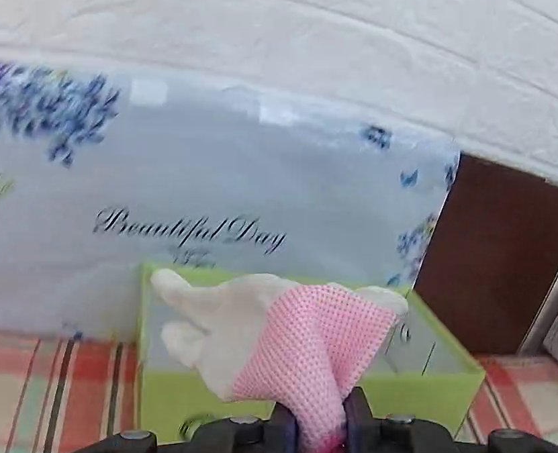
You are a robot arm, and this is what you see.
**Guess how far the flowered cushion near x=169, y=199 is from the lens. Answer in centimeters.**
42.2

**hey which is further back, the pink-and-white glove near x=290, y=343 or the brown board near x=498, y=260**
brown board

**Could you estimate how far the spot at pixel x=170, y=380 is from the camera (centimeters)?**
31.1

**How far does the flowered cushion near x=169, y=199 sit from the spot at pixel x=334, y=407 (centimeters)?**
32.8

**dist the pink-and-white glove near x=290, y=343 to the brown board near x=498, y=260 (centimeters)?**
46.7

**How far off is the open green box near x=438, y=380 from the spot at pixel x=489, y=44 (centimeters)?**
31.8

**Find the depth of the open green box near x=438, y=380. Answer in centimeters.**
36.2

